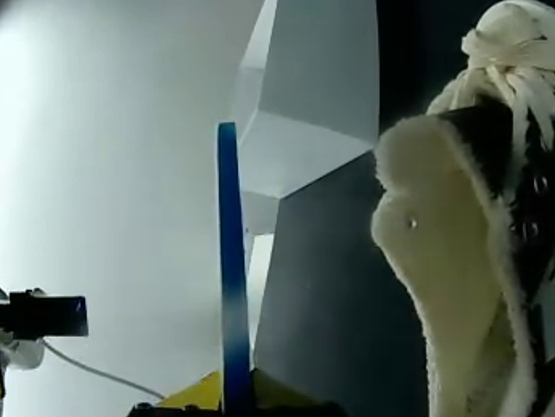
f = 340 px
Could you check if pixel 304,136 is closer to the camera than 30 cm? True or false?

False

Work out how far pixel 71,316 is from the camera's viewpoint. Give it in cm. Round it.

14 cm

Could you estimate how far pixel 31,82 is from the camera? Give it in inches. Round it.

53 in

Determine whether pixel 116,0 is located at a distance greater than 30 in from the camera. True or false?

True

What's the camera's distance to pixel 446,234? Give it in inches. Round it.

6 in

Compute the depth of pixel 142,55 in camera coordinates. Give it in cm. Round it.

148 cm

